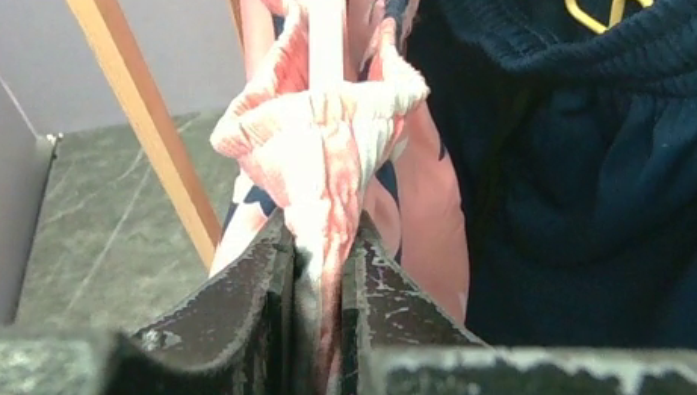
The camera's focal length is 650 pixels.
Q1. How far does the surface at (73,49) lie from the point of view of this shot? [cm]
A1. 73.2 centimeters

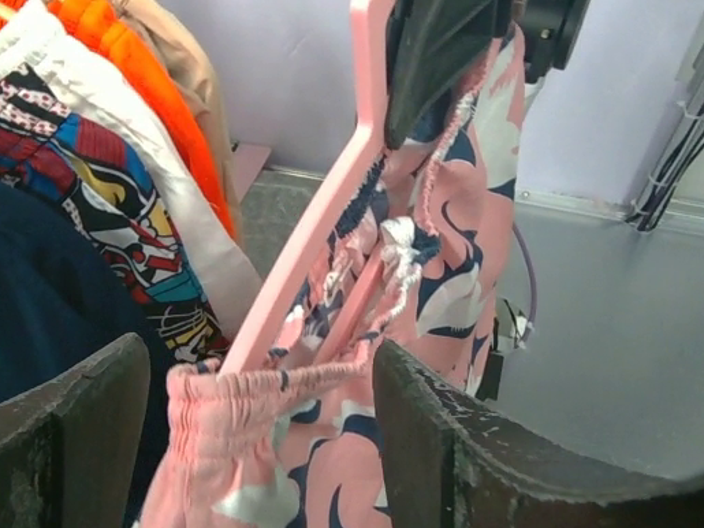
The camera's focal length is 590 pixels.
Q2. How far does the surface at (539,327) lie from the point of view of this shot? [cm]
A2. 79.5 centimeters

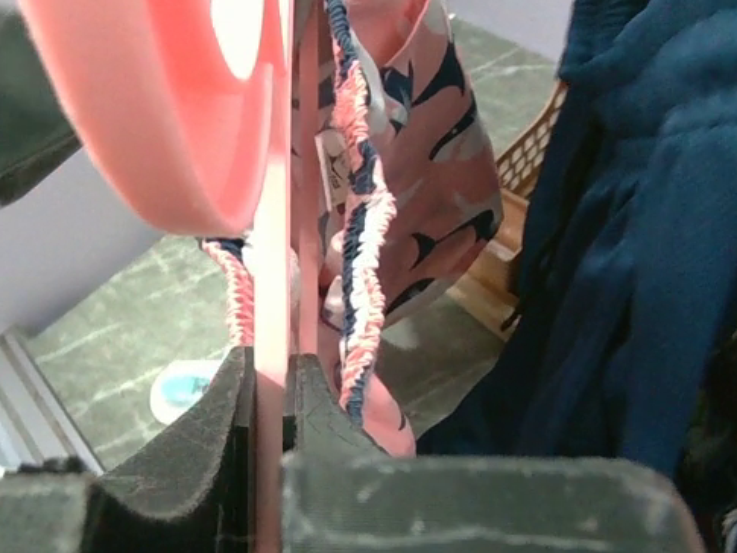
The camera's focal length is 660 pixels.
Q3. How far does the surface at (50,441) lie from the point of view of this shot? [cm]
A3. 63.6 centimeters

